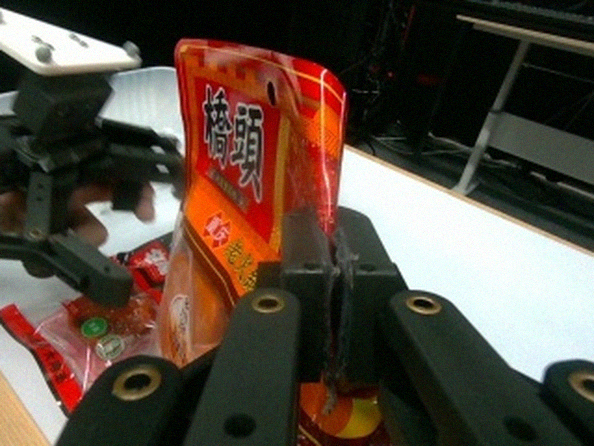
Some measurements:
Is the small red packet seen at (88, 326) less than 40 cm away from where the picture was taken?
yes
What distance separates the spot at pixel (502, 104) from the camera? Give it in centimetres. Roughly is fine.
Looks like 159 cm.
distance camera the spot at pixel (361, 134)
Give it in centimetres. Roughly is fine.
The spot at pixel (361, 134) sits about 209 cm away.
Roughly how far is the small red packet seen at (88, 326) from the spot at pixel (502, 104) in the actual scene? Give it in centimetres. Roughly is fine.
Straight line: 170 cm.
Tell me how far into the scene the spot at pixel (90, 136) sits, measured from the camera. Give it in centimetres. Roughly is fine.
About 23 cm from the camera.
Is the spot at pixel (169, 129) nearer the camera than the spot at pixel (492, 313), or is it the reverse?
The spot at pixel (492, 313) sits closer.
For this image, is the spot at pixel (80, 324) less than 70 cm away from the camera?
yes
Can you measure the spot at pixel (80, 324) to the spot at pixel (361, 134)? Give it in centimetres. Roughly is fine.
The distance is about 194 cm.
